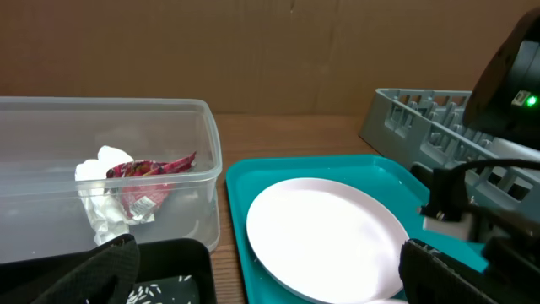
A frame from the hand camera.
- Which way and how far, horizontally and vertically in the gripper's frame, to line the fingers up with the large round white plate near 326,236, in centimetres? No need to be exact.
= right: 7 and down: 16
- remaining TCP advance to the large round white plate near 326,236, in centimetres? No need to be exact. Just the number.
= 17
